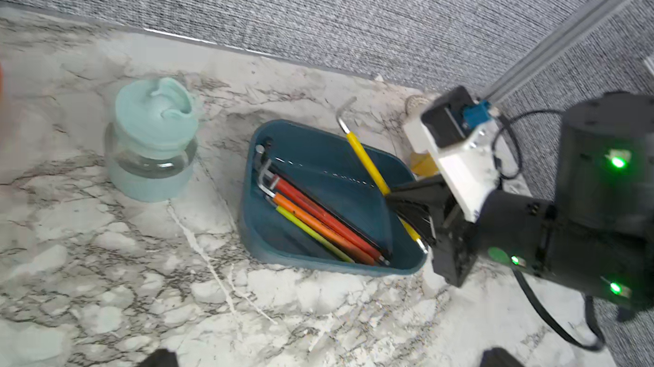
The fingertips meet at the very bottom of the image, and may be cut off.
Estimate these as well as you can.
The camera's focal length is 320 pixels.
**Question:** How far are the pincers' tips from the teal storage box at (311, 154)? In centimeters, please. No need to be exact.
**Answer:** 35

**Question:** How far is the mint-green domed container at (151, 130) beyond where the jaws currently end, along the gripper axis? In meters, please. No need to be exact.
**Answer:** 0.19

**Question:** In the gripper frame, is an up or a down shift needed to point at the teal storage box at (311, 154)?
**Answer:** down

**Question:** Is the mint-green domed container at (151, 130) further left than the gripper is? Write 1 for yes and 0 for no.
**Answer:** 1

